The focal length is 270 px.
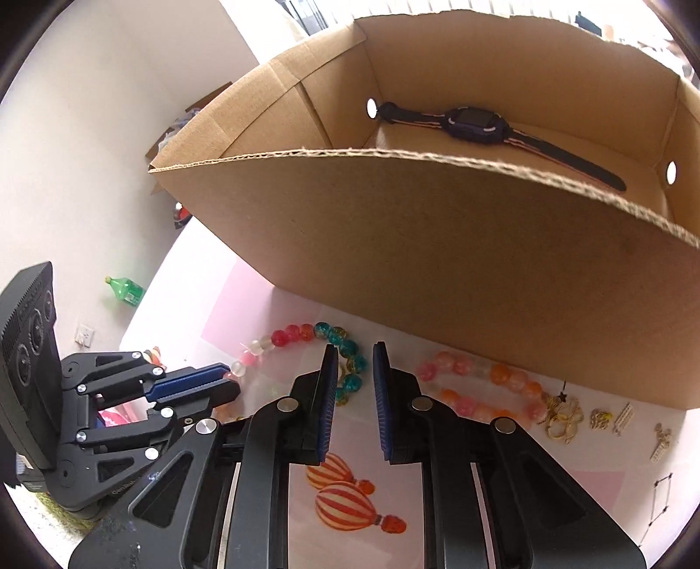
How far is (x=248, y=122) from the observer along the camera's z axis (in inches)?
5.05

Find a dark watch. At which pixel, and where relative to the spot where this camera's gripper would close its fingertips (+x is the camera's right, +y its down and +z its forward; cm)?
(473, 125), offset (8.4, -15.5, 2.8)

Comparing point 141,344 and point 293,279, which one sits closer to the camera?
point 293,279

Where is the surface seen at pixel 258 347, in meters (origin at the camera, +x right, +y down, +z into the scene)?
(-0.063, 0.038, 0.161)

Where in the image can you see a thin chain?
(661,504)

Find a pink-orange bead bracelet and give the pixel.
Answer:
(477, 390)

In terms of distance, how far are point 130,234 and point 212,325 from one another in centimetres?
116.2

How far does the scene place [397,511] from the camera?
0.096 meters

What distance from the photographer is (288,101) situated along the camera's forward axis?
144 mm

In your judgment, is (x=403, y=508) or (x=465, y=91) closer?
(x=403, y=508)

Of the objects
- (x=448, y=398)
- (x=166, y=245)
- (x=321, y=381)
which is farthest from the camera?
(x=166, y=245)

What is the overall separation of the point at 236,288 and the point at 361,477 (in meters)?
0.156

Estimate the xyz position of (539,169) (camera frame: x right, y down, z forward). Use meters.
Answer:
(0.125, -0.082, 0.141)

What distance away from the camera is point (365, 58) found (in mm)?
173

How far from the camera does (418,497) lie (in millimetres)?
96

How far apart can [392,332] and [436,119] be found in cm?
17.5

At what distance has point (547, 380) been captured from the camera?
4.15 inches

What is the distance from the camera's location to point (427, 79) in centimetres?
16.9

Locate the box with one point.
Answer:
[438, 245]

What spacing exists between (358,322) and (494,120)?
180 millimetres

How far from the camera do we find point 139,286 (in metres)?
0.931
